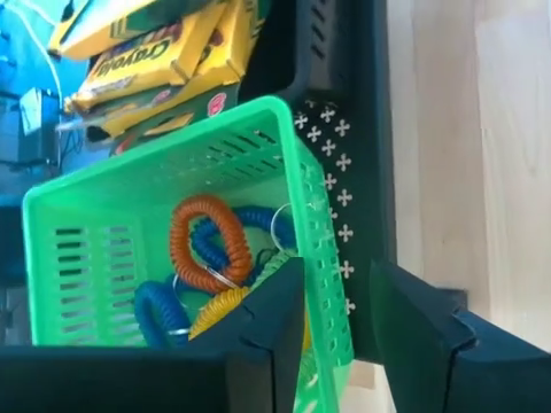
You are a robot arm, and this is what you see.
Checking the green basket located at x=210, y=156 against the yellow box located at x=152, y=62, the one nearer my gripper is the green basket.
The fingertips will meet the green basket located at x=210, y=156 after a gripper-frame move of 4.6 cm to the left, 2.6 cm up and 4.6 cm forward.
